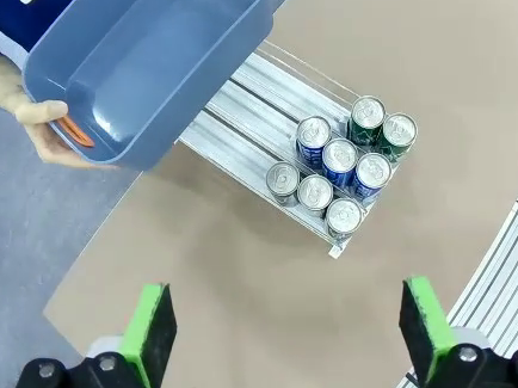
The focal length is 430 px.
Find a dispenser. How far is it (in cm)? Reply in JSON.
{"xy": [257, 92], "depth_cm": 79.6}
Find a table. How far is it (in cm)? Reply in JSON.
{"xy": [466, 44], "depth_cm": 80.0}
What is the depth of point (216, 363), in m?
0.676
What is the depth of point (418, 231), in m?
0.714
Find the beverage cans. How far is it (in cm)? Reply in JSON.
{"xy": [338, 159], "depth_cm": 60.7}
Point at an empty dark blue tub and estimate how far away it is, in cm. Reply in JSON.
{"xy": [142, 44], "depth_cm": 56.5}
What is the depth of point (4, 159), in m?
1.780
